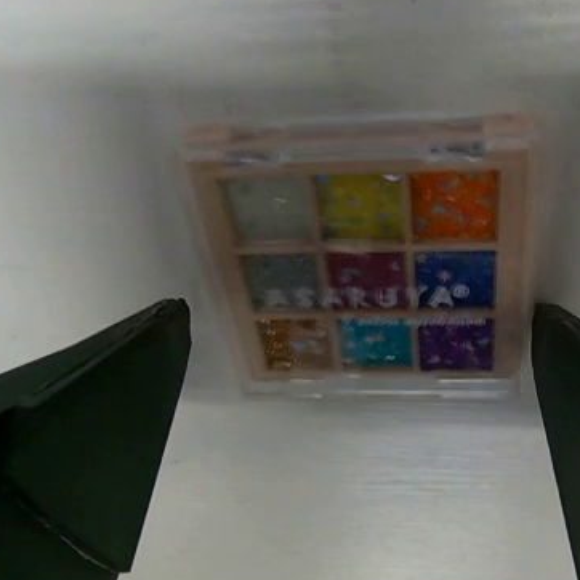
how much left or right till im lined up with the brown eyeshadow palette
Use a full sentence.
Seen from the wrist camera, the brown eyeshadow palette is offset from the fingertips by 0.3 cm right.
